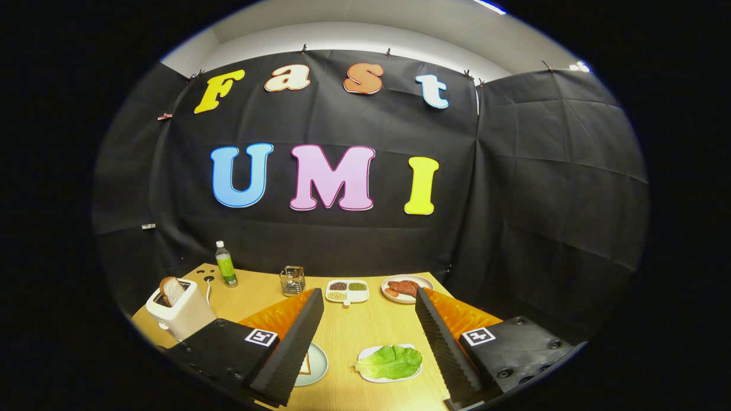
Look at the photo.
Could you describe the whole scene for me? Through a round wide-angle view, a black gripper with orange parts hovers over a wooden table in front of black cloth with big colourful letters spelling "Fast UMI". On the table are a white toaster with bread in it, a bottle with a green label, a divided white dish, and plates holding leafy greens and other food. A pale ceiling shows above the cloth.
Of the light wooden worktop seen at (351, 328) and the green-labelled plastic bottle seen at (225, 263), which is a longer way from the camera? green-labelled plastic bottle
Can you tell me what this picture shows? A two-jawed gripper reaches over a wooden table set with food and a toaster, in front of a black cloth backdrop decorated with colourful letters.
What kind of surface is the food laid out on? The food is on a light wooden tabletop.
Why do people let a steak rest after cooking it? Resting helps the meat hold on to its juices when it is cut.
